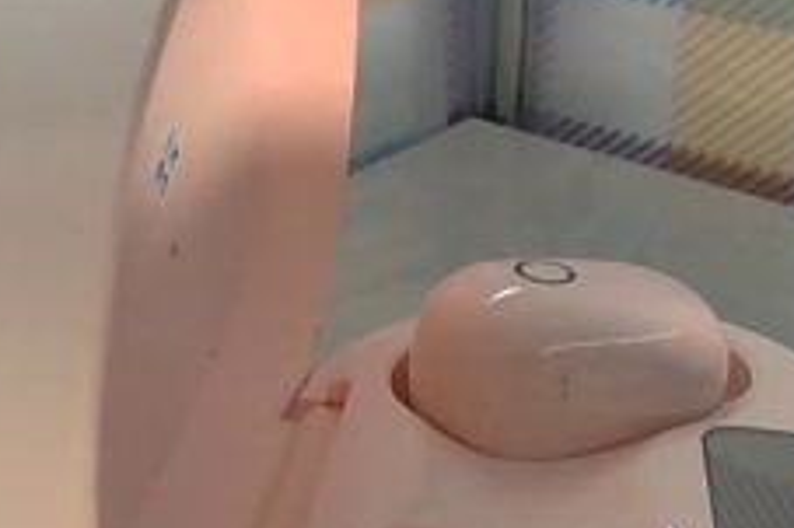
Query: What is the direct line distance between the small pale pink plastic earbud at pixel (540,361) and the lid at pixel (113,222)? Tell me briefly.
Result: About 3.5 centimetres.
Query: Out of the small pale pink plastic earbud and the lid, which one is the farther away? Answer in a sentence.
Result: That would be the small pale pink plastic earbud.
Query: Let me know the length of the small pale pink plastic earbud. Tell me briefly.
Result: 2.0 centimetres end to end.
